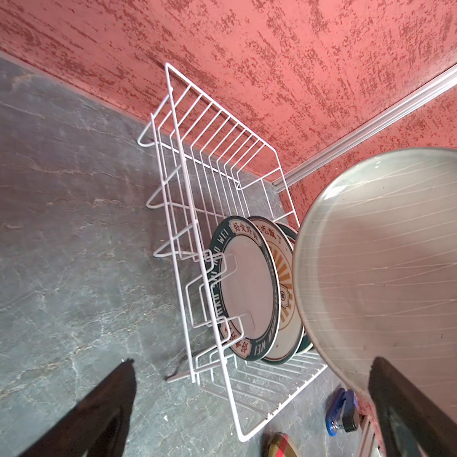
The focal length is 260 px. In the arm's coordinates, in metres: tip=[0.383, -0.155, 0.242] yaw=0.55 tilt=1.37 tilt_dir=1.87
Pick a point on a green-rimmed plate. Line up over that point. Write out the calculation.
Green-rimmed plate: pixel (246, 285)
Where the gripper would land: (20, 437)
Gap right in the picture ≈ 0.151 m
Gap up in the picture ≈ 0.163 m
Picture right, in the arm's axes = (cos(yaw), sin(yaw)) = (cos(0.55), sin(0.55)) = (0.853, 0.523)
Picture up, in the arm's axes = (-sin(yaw), cos(yaw)) = (-0.523, 0.853)
Move = gap right × picture right + gap up × picture up = 0.151 × (0.853, 0.523) + 0.163 × (-0.523, 0.853) = (0.044, 0.218) m
New position = tip + move = (0.383, -0.155) + (0.044, 0.218) = (0.427, 0.063) m
Length of the move = √(0.044² + 0.218²) = 0.222 m
Lined up before moving (within 0.02 m)? 0.222 ≥ 0.02, so no
